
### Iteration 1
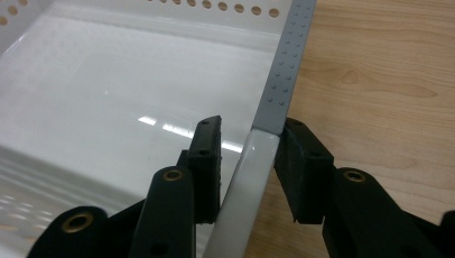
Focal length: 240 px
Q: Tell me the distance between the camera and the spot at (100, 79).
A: The range from the camera to the spot at (100, 79) is 0.213 m.
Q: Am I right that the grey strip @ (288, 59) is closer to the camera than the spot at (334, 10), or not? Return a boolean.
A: True

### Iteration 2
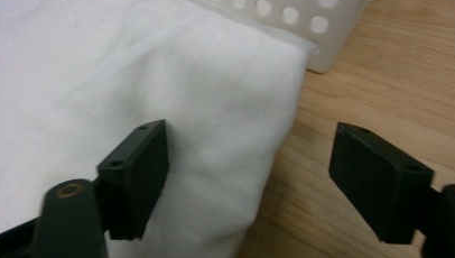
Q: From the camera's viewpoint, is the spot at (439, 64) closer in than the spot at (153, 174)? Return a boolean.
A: False
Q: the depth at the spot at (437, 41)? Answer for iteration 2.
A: The range from the camera to the spot at (437, 41) is 0.160 m.
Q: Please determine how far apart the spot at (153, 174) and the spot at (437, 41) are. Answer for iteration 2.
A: The estimated distance from the spot at (437, 41) to the spot at (153, 174) is 0.195 m.
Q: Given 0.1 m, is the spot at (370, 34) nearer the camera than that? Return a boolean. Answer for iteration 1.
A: False
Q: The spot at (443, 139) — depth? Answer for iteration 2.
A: The distance from the camera to the spot at (443, 139) comes out to 0.132 m.
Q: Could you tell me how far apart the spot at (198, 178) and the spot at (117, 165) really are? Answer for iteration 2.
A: distance from the spot at (198, 178) to the spot at (117, 165) is roughly 0.034 m
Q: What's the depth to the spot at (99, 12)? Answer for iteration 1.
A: The range from the camera to the spot at (99, 12) is 0.254 m.
